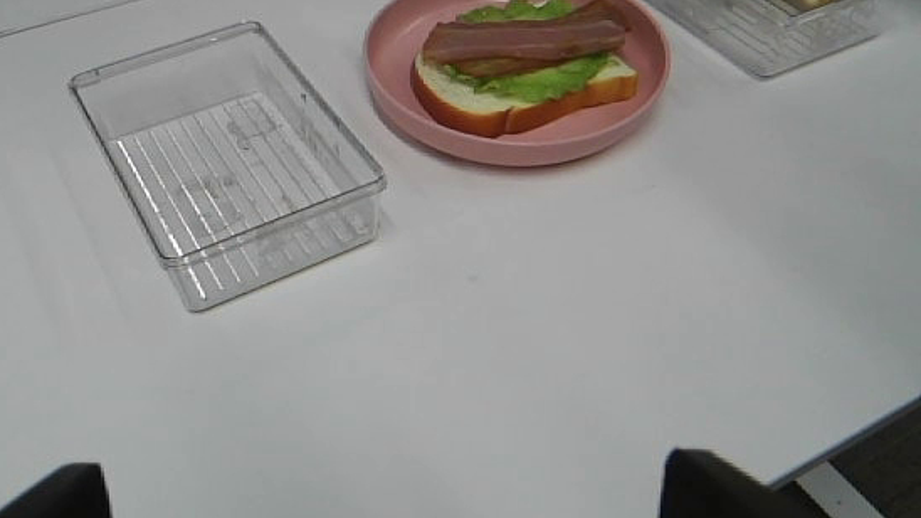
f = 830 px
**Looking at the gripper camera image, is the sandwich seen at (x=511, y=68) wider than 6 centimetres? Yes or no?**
Yes

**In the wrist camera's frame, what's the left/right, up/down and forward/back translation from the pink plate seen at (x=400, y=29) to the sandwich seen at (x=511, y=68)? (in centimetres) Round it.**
7 right; 5 down; 7 back

